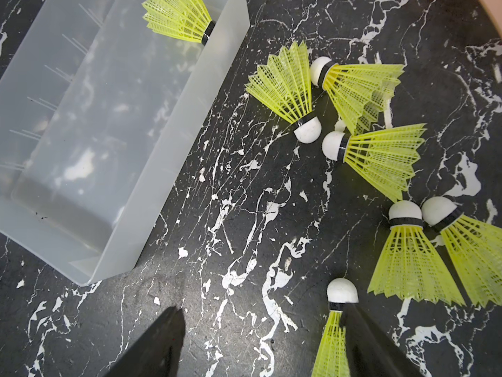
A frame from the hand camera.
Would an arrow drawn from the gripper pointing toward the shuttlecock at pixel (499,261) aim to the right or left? right
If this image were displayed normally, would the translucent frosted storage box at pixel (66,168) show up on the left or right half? left
